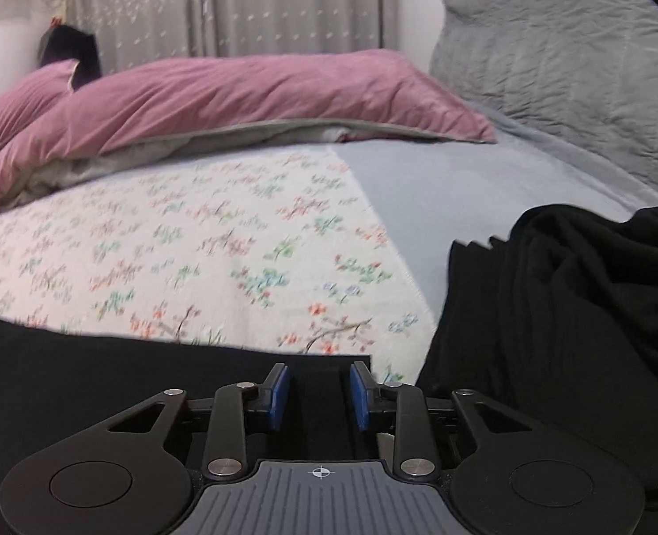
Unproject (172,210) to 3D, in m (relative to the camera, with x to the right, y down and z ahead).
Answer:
(-0.195, -0.074, 0.376)

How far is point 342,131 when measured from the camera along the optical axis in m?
0.615

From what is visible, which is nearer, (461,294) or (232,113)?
(461,294)

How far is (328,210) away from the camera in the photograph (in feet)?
1.142

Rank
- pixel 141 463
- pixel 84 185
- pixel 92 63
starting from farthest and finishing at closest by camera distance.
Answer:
pixel 92 63 > pixel 84 185 > pixel 141 463

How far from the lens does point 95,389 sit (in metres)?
0.129

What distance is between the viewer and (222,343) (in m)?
0.189

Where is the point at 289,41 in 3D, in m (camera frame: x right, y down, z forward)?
(-0.257, -1.552, 1.857)

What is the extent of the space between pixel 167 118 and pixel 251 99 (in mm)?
173

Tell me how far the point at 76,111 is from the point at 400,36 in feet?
7.028

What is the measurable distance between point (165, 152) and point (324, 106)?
33.4 centimetres

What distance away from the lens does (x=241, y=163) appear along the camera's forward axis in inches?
20.90

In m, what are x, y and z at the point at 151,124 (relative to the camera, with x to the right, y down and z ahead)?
(-0.351, -0.294, 0.547)

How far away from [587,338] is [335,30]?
239.4 centimetres

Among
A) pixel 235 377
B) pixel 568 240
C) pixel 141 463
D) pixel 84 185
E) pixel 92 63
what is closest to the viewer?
pixel 141 463

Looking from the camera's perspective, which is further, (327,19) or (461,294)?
(327,19)

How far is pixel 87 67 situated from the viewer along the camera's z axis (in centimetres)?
151.6

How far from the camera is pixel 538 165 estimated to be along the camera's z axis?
0.551m

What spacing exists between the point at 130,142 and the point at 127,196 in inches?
7.90

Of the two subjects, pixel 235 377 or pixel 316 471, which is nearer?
pixel 316 471

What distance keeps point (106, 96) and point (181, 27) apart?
5.895 ft

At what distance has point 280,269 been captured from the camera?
0.258 meters

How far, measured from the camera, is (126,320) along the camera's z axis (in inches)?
8.14
